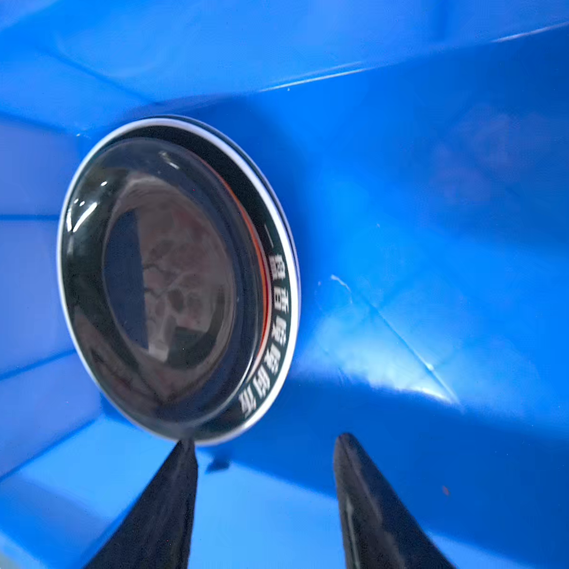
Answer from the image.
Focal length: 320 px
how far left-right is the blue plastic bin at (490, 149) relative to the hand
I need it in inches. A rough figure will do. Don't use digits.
Four inches right.
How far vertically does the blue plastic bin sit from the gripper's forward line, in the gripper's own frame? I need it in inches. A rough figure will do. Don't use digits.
Three inches up.
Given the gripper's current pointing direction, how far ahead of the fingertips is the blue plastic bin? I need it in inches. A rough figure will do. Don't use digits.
Three inches.
